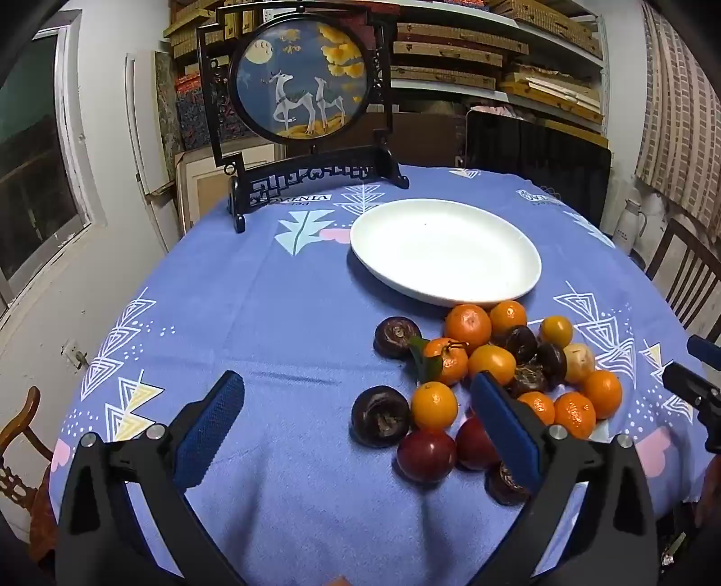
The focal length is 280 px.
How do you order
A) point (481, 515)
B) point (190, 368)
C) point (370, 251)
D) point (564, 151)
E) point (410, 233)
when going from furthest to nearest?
point (564, 151), point (410, 233), point (370, 251), point (190, 368), point (481, 515)

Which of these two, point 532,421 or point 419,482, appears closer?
point 532,421

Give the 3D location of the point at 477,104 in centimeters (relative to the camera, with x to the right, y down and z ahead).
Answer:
(63.0, -100.1, 108.8)

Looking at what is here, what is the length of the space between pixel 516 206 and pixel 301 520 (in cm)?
64.7

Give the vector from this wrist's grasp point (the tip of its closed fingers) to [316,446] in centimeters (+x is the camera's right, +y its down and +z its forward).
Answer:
(-2.9, 7.5, 5.1)

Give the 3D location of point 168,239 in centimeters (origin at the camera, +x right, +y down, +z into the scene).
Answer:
(-107.4, -32.7, 129.1)

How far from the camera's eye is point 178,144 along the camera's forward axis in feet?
3.925

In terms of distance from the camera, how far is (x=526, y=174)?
1129 mm

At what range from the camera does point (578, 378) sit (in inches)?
7.39

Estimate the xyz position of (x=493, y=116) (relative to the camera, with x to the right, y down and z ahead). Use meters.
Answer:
(0.644, -0.851, 0.991)

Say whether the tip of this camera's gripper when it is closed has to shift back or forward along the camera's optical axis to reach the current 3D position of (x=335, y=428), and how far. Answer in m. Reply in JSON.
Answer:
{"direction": "forward", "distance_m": 0.062}

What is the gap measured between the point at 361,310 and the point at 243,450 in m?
0.182

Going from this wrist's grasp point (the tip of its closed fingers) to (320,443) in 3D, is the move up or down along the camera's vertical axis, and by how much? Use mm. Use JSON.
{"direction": "down", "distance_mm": 73}

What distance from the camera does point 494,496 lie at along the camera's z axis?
0.138 metres

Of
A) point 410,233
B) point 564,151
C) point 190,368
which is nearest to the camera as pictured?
point 190,368

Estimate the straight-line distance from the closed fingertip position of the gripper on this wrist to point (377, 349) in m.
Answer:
0.125

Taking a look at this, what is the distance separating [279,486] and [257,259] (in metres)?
0.308

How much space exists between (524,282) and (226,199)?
0.666 metres

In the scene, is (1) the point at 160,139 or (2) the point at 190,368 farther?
(1) the point at 160,139

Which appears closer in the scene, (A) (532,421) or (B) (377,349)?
(A) (532,421)

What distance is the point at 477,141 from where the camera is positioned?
42.34 inches

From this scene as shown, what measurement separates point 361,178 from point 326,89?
23.5cm

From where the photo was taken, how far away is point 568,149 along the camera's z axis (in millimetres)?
1007

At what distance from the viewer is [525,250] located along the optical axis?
337 mm

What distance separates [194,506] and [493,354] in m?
0.259

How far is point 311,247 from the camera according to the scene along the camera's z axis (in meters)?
0.399

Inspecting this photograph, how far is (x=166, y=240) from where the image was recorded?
1.279m
